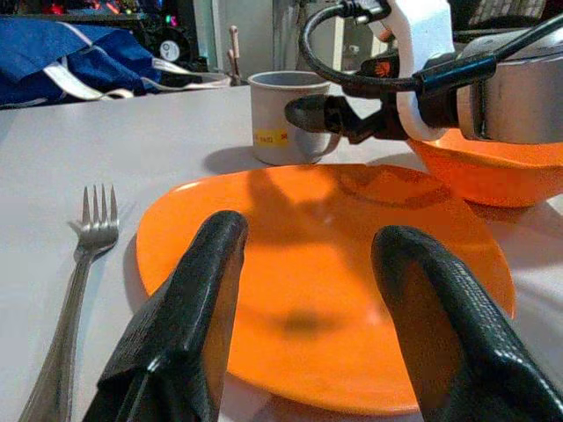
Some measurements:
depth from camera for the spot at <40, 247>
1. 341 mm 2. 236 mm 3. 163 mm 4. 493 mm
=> 2
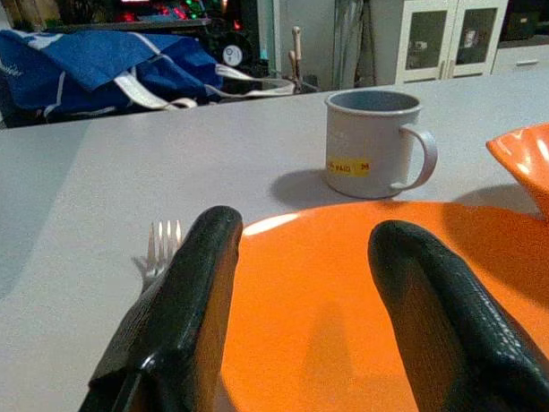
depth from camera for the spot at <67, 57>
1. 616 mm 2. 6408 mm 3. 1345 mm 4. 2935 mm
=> 1
